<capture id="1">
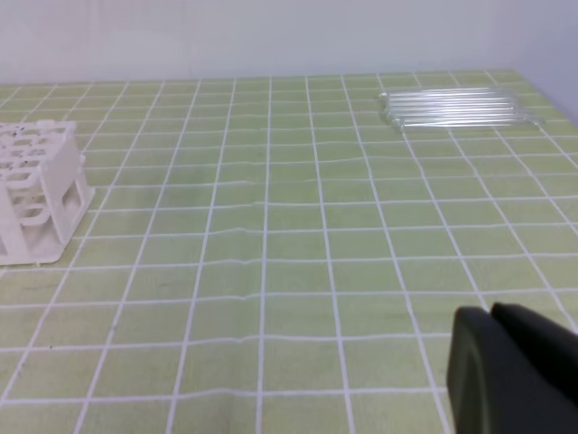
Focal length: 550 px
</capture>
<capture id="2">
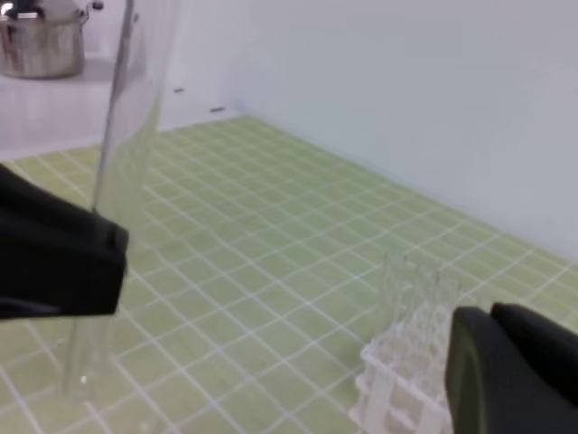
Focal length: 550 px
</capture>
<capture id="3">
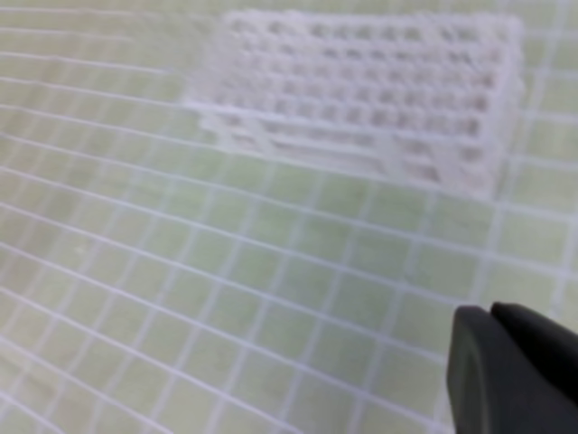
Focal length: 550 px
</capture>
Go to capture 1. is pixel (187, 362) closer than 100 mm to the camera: No.
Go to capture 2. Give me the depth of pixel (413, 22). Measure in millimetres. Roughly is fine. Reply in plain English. The photo places pixel (413, 22) at a depth of 784 mm.
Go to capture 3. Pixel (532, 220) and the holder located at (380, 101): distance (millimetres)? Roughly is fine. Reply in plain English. The actual distance between pixel (532, 220) and the holder located at (380, 101) is close to 133 mm.
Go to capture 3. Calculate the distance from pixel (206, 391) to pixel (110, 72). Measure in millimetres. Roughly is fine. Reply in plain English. The actual distance between pixel (206, 391) and pixel (110, 72) is close to 396 mm.
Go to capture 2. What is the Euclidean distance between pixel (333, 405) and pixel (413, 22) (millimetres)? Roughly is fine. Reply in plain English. distance from pixel (333, 405) to pixel (413, 22) is roughly 568 mm
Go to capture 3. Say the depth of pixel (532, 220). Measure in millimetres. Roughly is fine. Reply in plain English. The distance between the camera and pixel (532, 220) comes out to 377 mm.
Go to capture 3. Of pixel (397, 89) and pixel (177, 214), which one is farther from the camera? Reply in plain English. Between pixel (177, 214) and pixel (397, 89), the more distant from the lens is pixel (177, 214).
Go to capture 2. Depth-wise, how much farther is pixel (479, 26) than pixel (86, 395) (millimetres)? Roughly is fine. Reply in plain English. Pixel (479, 26) is farther from the camera than pixel (86, 395) by 275 mm.
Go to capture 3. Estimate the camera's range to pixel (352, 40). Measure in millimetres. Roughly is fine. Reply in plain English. Looking through the camera, pixel (352, 40) is about 427 mm away.
